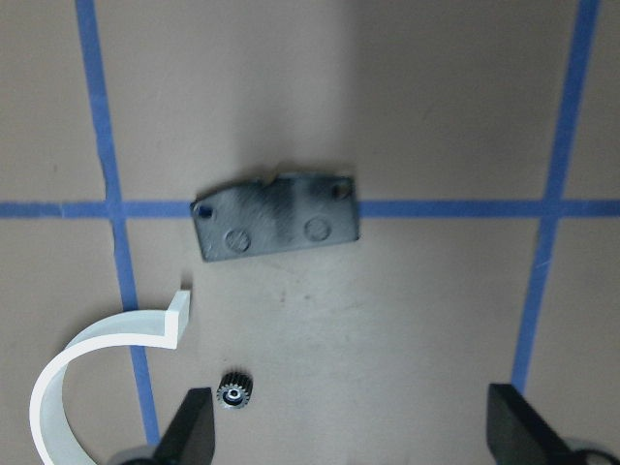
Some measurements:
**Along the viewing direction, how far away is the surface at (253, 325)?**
I'd say 27.8 centimeters.

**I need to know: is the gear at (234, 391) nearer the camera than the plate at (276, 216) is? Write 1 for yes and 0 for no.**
0

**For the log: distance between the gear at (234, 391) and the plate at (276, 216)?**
12.5 centimeters or so.

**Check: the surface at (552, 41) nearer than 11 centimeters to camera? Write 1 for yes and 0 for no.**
0

